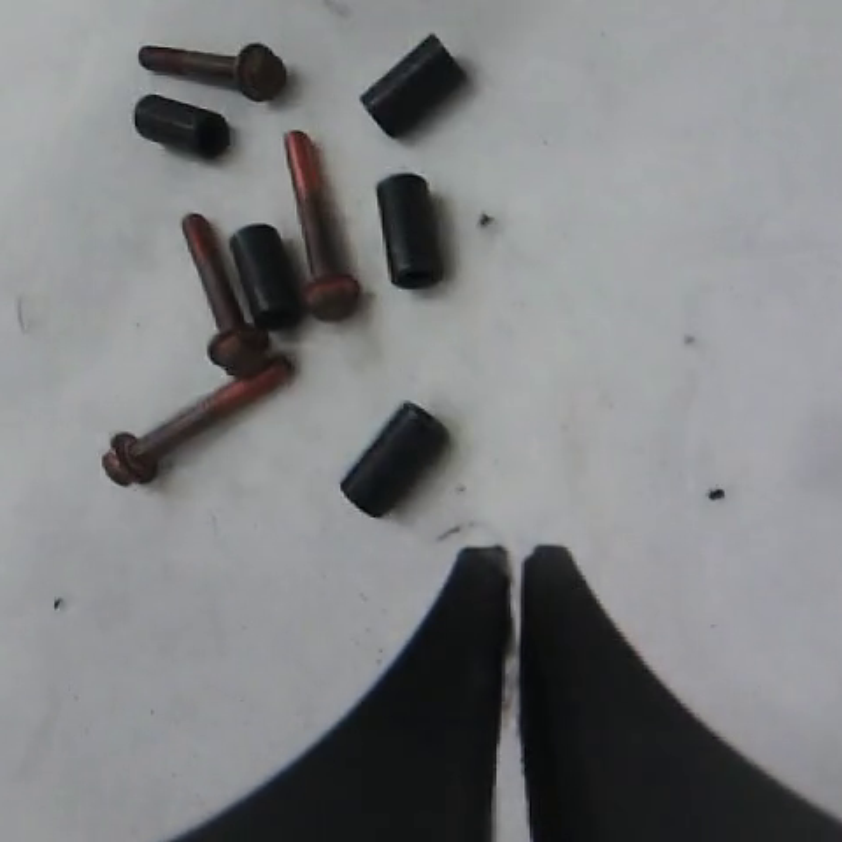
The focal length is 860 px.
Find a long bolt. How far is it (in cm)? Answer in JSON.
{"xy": [134, 456], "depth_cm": 30.6}
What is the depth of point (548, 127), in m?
0.290
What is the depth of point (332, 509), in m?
0.286
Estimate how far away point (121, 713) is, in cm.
29.8
